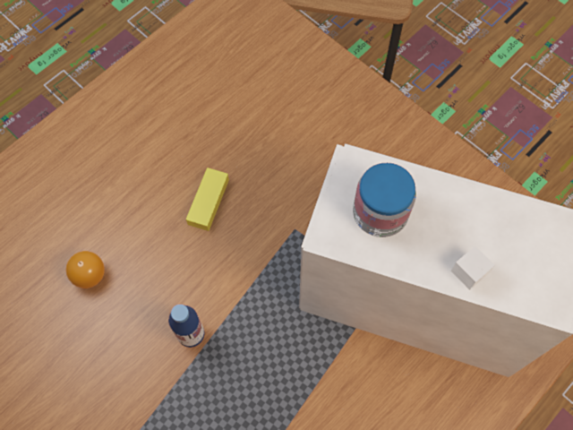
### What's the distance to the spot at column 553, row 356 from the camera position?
I'd estimate 140 cm.

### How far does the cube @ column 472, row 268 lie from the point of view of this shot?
It's 107 cm away.

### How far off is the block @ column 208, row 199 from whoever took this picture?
150 cm or so.

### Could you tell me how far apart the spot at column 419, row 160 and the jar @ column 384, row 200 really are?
roughly 55 cm

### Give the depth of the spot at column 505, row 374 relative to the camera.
It's about 137 cm away.

